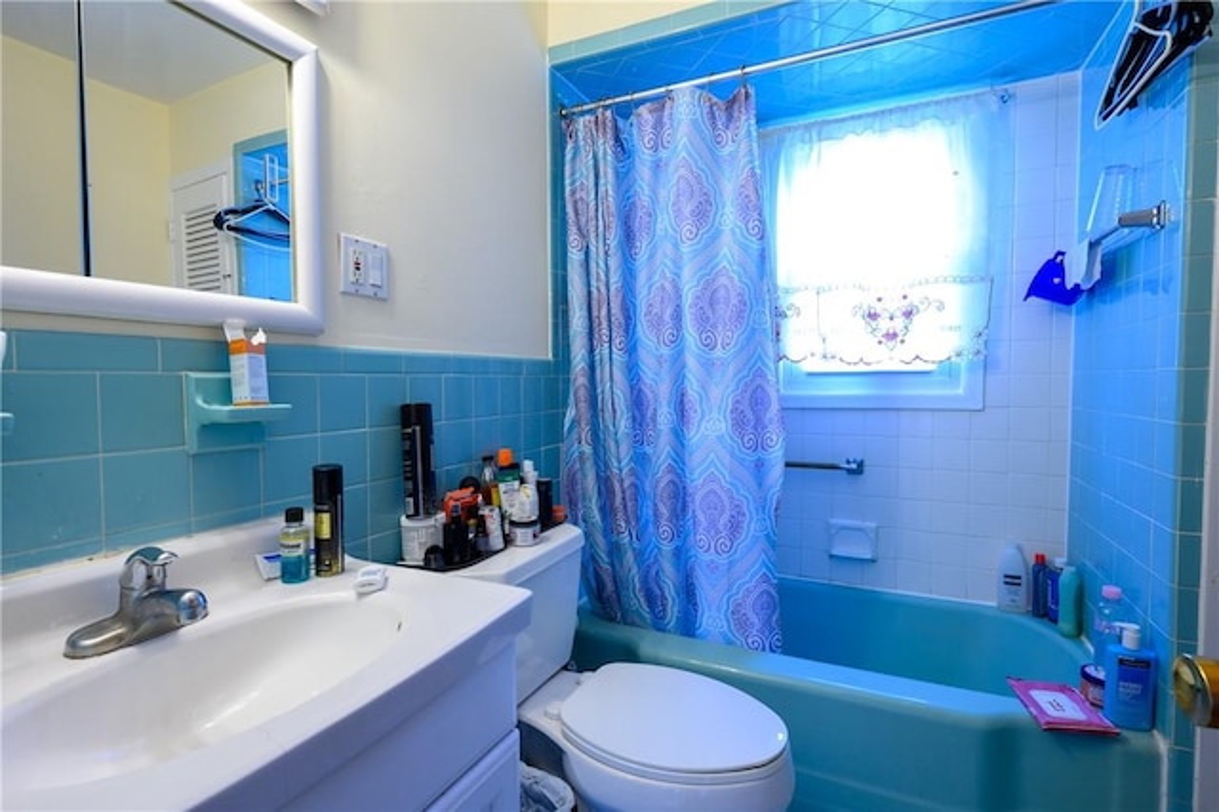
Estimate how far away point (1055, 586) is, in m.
1.692
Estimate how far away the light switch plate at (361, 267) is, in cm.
111.6
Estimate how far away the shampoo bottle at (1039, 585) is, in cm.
173.9
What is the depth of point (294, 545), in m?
0.896
